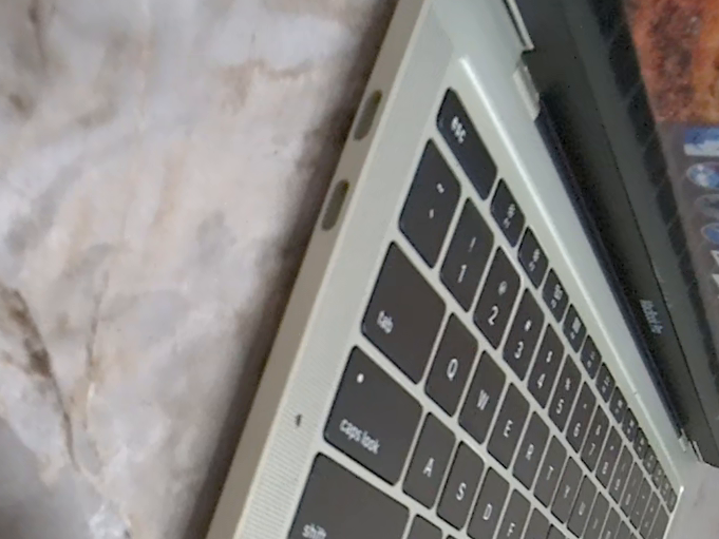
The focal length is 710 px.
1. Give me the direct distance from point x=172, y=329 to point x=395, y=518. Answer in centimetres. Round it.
7
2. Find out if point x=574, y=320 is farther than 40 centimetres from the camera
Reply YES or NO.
NO
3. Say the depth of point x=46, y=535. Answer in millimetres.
84
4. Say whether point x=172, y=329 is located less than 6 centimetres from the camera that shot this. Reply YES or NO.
NO
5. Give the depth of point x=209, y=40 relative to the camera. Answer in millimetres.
106
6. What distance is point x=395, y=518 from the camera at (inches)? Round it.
6
